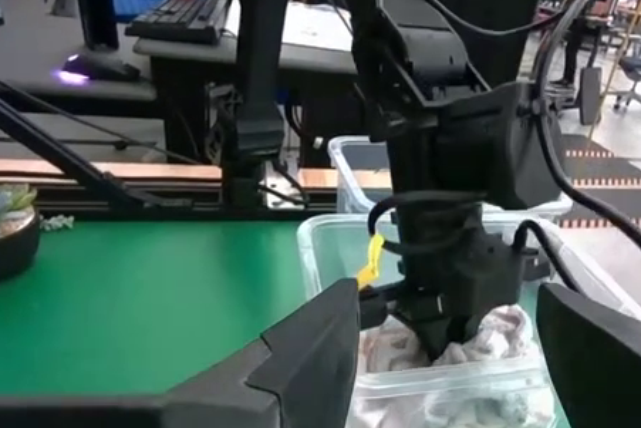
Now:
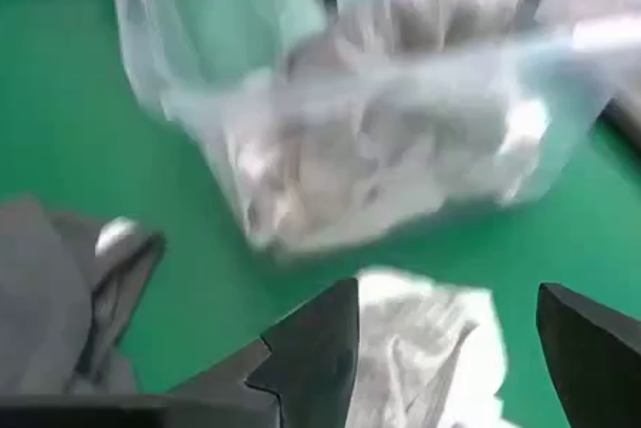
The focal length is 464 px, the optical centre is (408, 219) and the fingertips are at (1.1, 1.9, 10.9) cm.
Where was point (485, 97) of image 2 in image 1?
[519, 391]
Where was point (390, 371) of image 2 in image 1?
out of view
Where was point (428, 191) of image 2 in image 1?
out of view
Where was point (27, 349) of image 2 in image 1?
out of view
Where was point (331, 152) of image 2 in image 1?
[407, 417]
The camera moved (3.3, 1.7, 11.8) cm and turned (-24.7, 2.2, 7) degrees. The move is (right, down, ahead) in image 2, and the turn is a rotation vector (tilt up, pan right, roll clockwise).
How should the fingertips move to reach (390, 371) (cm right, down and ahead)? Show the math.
Match in image 1: out of view, so can't triangulate
Estimated depth ≈ 21.1 cm
Right of the camera = (x − centre x) × depth / focal length = (390 − 408) × 21.1 / 464 = -0.8 cm
Down from the camera = (y − centre y) × depth / focal length = (371 − 219) × 21.1 / 464 = 6.9 cm
From the fingertips = (right, down, depth) − fingertips = (-0.8, 6.9, 21.1) − (1.1, 1.9, 10.9) = (-1.9, 5.0, 10.2) cm
If I closed now, would that point be between the fingertips? no
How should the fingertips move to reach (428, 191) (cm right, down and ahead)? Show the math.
Match in image 1: out of view, so can't triangulate
Estimated depth ≈ 26.7 cm
Right of the camera = (x − centre x) × depth / focal length = (428 − 408) × 26.7 / 464 = 1.2 cm
Down from the camera = (y − centre y) × depth / focal length = (191 − 219) × 26.7 / 464 = -1.6 cm
From the fingertips = (right, down, depth) − fingertips = (1.2, -1.6, 26.7) − (1.1, 1.9, 10.9) = (0.1, -3.5, 15.8) cm
If I closed now, would that point be between the fingertips? no
